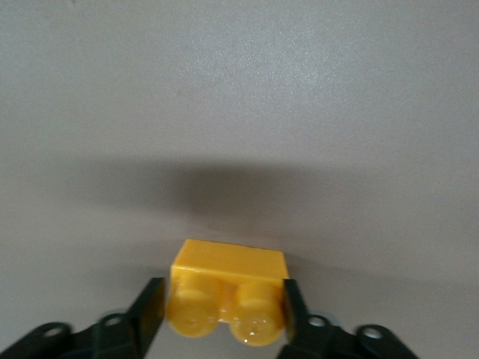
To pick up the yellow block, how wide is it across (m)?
0.056

